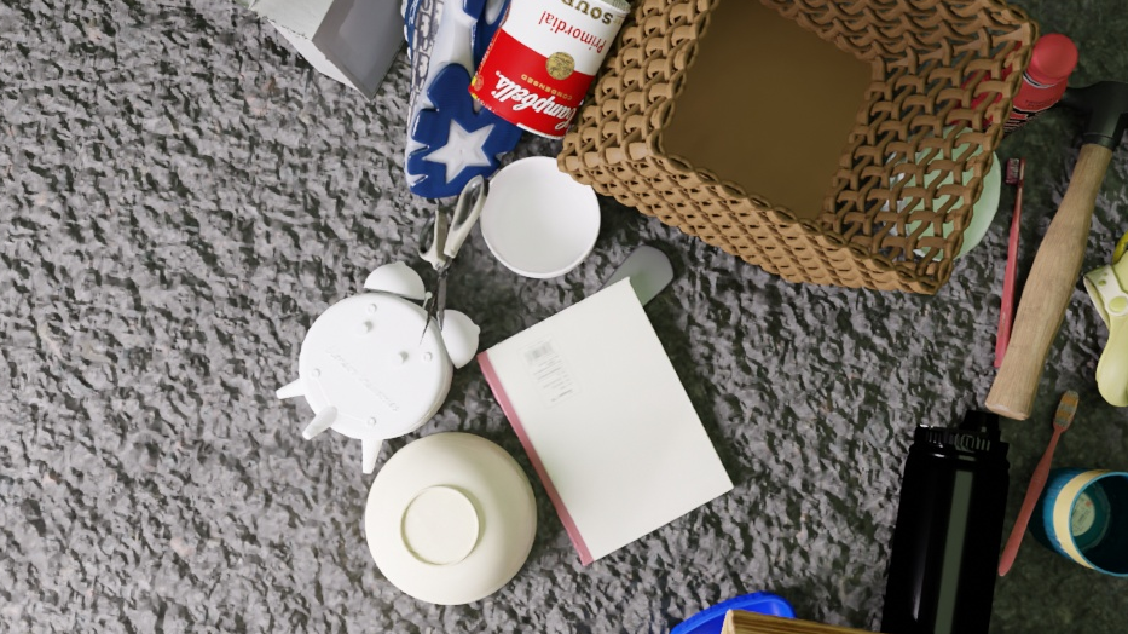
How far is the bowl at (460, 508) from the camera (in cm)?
94.2
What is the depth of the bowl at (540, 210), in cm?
97.5
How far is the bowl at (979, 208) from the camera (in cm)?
96.4
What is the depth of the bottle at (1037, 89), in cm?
92.2
